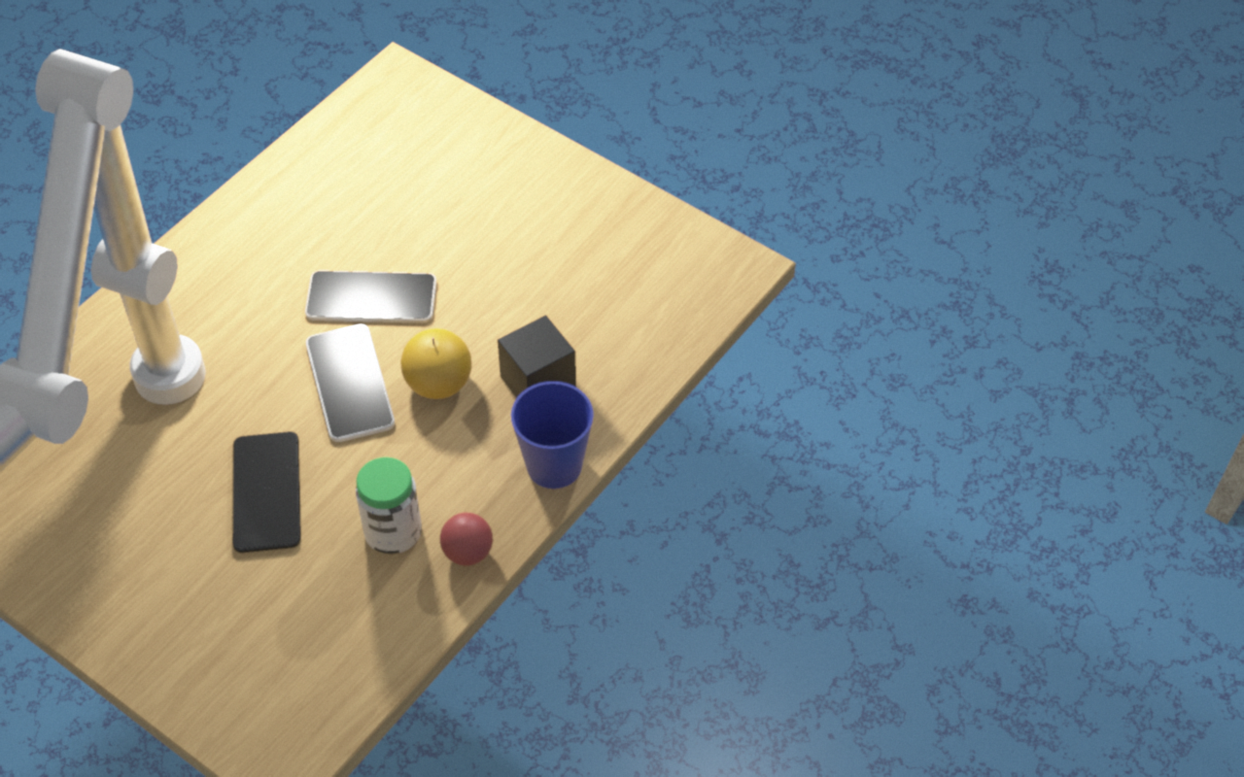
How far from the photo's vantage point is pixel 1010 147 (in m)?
3.598

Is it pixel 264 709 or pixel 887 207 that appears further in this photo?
pixel 887 207

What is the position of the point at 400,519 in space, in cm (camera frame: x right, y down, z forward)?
(-23.1, 13.7, 188.6)

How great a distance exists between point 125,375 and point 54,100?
1.502 feet

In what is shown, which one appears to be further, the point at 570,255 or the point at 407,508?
the point at 570,255

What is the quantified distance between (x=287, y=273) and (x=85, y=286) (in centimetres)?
134.3

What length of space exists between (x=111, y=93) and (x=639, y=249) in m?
0.713

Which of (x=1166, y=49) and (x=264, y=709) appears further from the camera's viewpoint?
(x=1166, y=49)

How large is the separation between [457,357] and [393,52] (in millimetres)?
574

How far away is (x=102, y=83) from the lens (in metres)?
1.687

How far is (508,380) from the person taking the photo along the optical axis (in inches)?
81.01

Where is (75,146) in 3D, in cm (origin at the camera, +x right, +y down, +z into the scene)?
(-51.0, -22.6, 168.2)

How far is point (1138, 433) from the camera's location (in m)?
3.187

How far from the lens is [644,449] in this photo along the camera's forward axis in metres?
3.161

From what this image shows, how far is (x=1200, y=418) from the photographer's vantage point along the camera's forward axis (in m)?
3.208

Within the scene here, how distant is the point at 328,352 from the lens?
6.861 ft

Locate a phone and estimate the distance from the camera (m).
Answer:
(350, 383), 2.065 m

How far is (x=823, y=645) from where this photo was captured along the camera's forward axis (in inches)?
115.54
